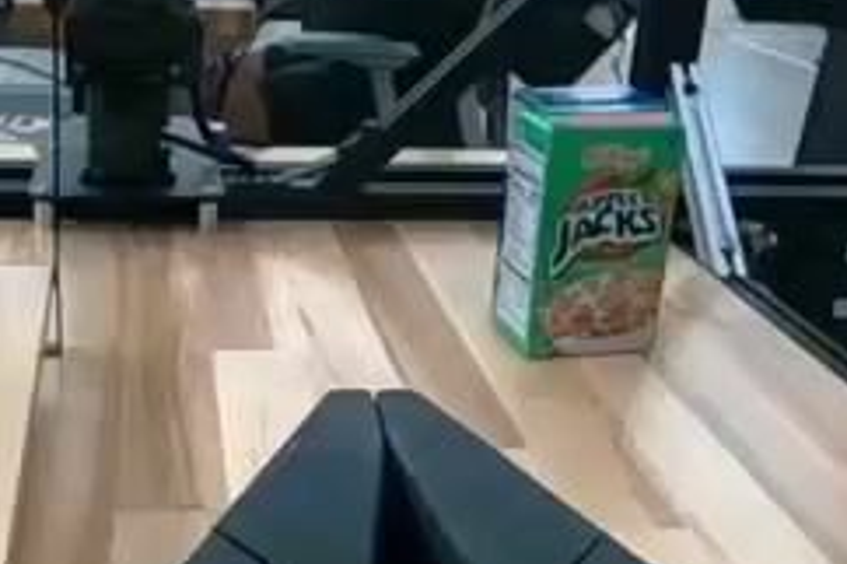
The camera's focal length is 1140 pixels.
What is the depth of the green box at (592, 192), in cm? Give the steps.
Actual span ≈ 13.8 cm
Edges: (576, 353), (603, 88)
Apparent span = √((603 - 576)² + (353 - 88)²) = 266 px
Depth = focal length · actual span / apparent span = 1140 · 13.8 / 266 = 59.1 cm
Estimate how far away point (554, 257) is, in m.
0.575
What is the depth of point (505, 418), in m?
0.531
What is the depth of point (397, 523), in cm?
8.7
